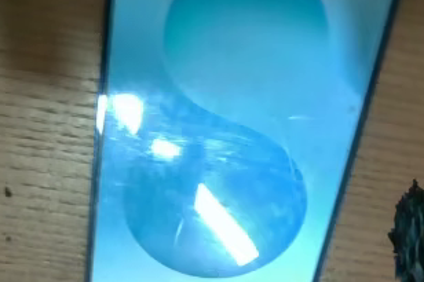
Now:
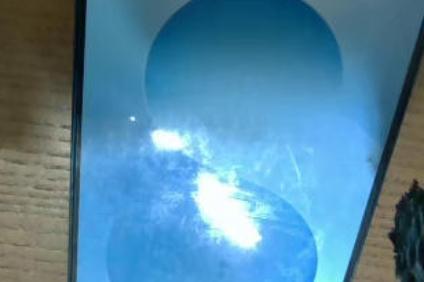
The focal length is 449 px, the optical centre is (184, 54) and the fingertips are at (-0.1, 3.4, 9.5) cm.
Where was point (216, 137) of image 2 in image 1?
[221, 91]
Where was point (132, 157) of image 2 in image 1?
[150, 104]
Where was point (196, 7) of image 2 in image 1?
out of view
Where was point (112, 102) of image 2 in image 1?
[135, 59]
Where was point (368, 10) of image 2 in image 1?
out of view
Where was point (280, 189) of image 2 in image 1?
[274, 135]
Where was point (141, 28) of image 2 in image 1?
out of view
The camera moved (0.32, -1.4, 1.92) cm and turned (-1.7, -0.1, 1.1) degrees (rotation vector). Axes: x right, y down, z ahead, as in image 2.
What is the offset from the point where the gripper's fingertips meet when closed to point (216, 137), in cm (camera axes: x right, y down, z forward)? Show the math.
Match in image 1: (221, 91)
Lens distortion: small
With the camera's turn undone = (221, 91) rotated by (1.7, 0.1, -1.1) degrees = (222, 77)
Disparity in y = 77 - 137 = -60 px
Pixels from centre = 77 - 54 = 23 px
Depth = (focal length × move down - pixels from centre × move ahead) / disparity = (449 × (-1.4) - 23 × 1.92) / (-60) = (-628.6 - 44.16) / (-60) = -672.76 / (-60) = 11.2 cm
Right of the camera = (x - centre x) × depth / focal length = (216 - 184) × 11.2 / 449 = 0.8 cm
Down from the camera = (y - centre y) × depth / focal length = (137 - 54) × 11.2 / 449 = 2.1 cm
Offset = (right, down, depth) - fingertips = (0.8, 2.1, 11.2) - (-0.1, 3.4, 9.5) = (0.9, -1.3, 1.7) cm
If I closed now, would that point be between the fingertips? no
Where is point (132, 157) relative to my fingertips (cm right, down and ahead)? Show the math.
Match in image 1: (150, 104)
Lens distortion: small
With the camera's turn undone = (150, 104) rotated by (1.7, 0.1, -1.1) degrees = (152, 91)
Disparity in y = 91 - 157 = -66 px
Pixels from centre = 91 - 54 = 37 px
Depth = (focal length × move down - pixels from centre × move ahead) / disparity = (449 × (-1.4) - 37 × 1.92) / (-66) = (-628.6 - 71.04) / (-66) = -699.64 / (-66) = 10.6 cm
Right of the camera = (x - centre x) × depth / focal length = (132 - 184) × 10.6 / 449 = -1.2 cm
Down from the camera = (y - centre y) × depth / focal length = (157 - 54) × 10.6 / 449 = 2.4 cm
Offset = (right, down, depth) - fingertips = (-1.2, 2.4, 10.6) - (-0.1, 3.4, 9.5) = (-1.1, -1.0, 1.1) cm
If I closed now, would that point be between the fingertips? maybe
